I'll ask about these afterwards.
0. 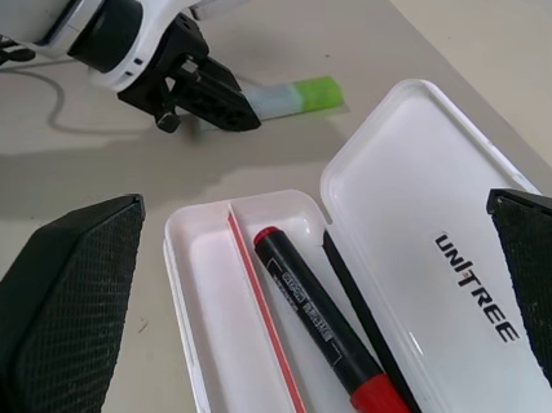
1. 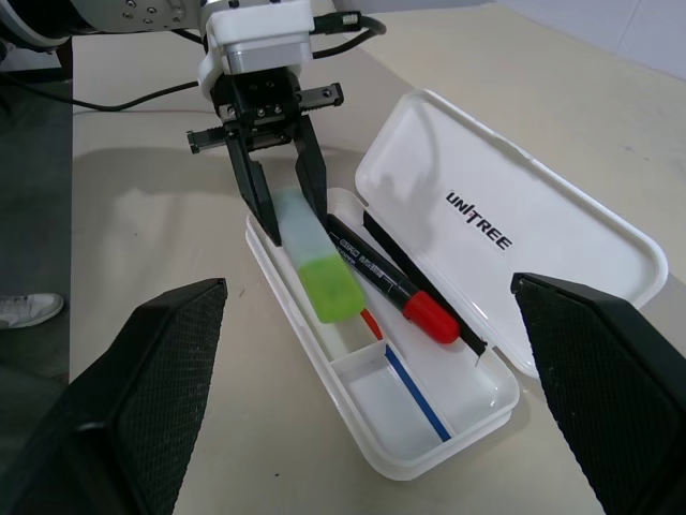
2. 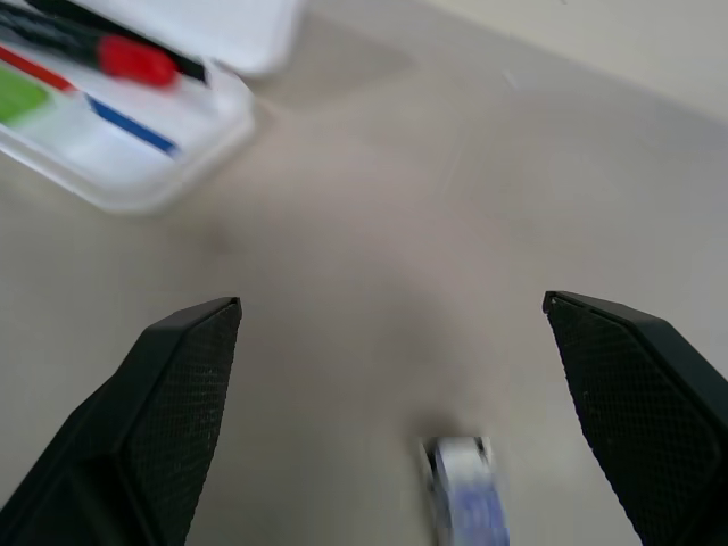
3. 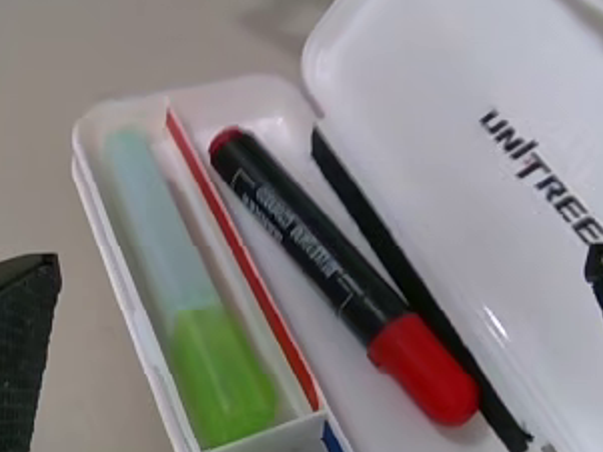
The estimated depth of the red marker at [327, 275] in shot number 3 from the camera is 24.6 cm.
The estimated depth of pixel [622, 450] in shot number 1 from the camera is 6.4 cm.
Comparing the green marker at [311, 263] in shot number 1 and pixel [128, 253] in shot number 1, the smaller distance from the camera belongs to the green marker at [311, 263] in shot number 1.
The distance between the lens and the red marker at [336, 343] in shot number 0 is 23.3 cm.
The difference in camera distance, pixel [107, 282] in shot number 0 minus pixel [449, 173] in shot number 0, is -17.3 cm.
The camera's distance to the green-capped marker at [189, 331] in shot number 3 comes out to 23.5 cm.
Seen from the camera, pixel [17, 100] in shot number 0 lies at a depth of 37.4 cm.
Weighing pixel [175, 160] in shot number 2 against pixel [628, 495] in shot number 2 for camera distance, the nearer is pixel [628, 495] in shot number 2.
